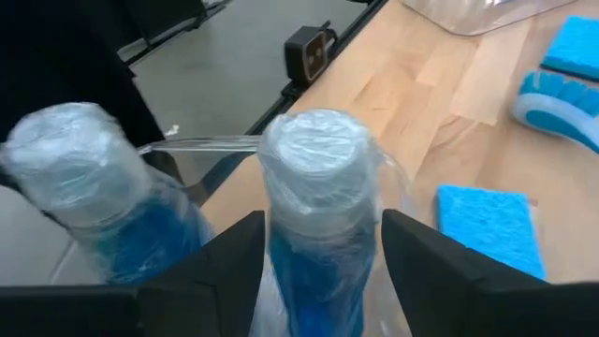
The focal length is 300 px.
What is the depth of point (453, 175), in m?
0.263
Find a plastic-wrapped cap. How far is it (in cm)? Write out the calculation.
Position in the image: (73, 164)
Edges: (33, 112), (115, 214)
Apparent size = √((115 - 33)² + (214 - 112)²) = 131 px
Actual size ≈ 3.7 cm
Depth = focal length × actual size / apparent size = 300 × 3.7 / 131 = 8.5 cm
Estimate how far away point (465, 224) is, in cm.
21.9
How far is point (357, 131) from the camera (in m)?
0.080
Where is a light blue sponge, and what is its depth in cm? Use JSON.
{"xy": [485, 220], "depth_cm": 21.9}
